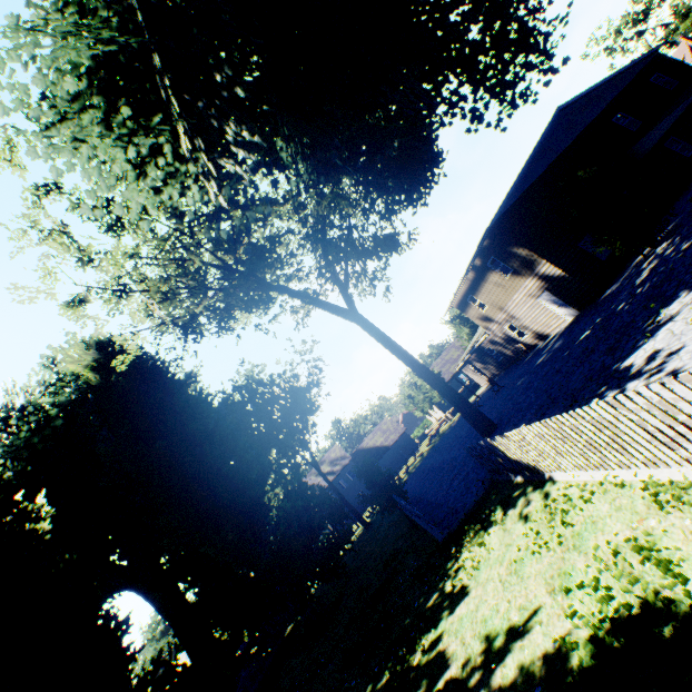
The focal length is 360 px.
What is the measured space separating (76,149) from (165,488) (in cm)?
1887

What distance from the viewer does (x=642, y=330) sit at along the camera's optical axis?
984 cm

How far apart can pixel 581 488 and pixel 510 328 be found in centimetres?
2276

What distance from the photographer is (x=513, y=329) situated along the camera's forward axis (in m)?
29.3

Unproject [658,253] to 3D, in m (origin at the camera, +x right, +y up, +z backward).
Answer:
(13.19, 3.95, -15.10)

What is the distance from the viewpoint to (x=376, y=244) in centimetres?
1958

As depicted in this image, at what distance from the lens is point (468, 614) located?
6.69m

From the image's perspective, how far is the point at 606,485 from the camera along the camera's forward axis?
5.97 metres

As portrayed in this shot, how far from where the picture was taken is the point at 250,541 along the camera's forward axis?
2313 cm

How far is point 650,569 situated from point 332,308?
57.7 feet

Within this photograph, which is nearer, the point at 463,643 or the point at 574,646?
the point at 574,646

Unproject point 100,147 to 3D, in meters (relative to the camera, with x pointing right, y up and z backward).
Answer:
(-5.44, 4.41, -7.80)

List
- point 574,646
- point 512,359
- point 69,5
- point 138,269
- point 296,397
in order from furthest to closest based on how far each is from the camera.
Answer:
point 296,397 → point 512,359 → point 138,269 → point 69,5 → point 574,646

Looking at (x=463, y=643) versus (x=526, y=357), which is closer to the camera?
(x=463, y=643)

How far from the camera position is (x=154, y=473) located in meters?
23.0

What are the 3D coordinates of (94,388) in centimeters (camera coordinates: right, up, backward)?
(-1686, -283, -2371)

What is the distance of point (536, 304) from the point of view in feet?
75.4

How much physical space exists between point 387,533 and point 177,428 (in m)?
15.9

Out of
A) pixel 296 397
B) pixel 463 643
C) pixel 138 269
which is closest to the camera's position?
pixel 463 643

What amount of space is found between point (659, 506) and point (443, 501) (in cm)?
1147

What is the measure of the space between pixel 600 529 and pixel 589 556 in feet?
1.59

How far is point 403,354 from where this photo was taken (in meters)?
18.6
